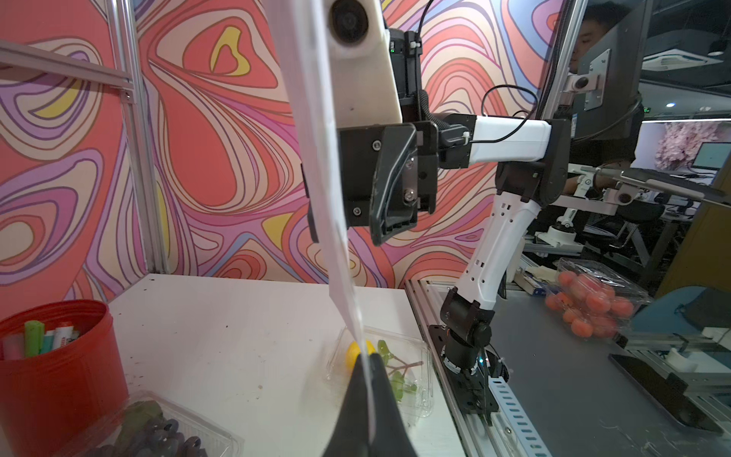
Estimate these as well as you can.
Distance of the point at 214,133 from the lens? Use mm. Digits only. 663
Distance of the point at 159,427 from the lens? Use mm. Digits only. 305
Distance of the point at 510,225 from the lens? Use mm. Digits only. 443
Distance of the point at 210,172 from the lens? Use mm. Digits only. 688
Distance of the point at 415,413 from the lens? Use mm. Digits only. 412
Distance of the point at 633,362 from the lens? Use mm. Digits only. 582
